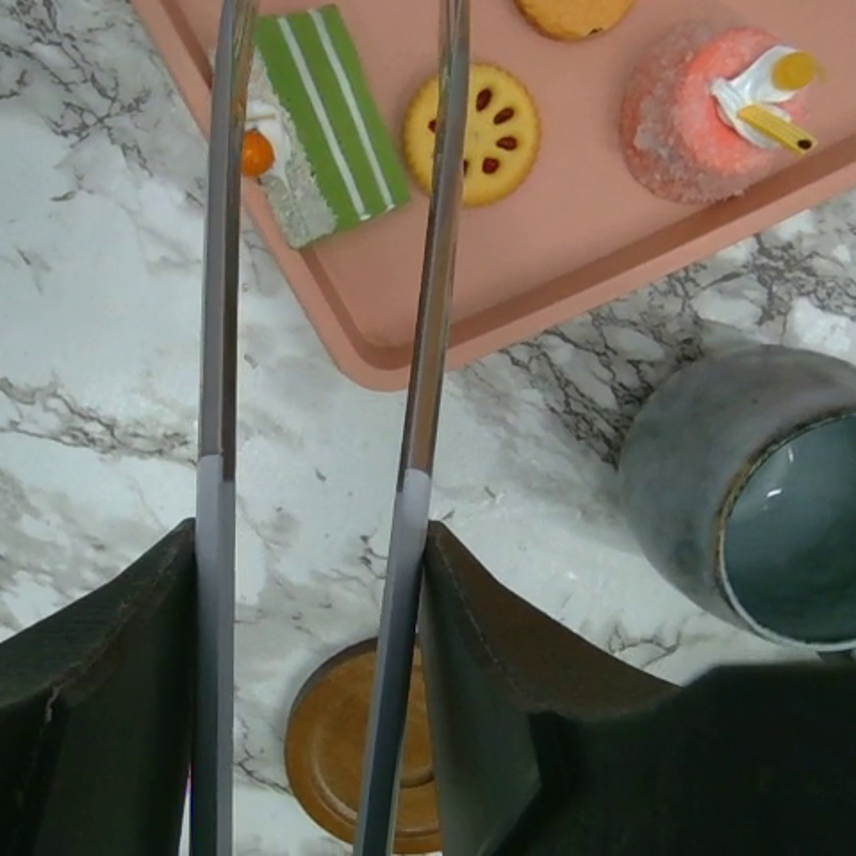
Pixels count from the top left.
Relative to the fingertips, the closer of the green striped cake slice near (329,125) and the peach tray near (587,250) is the green striped cake slice.
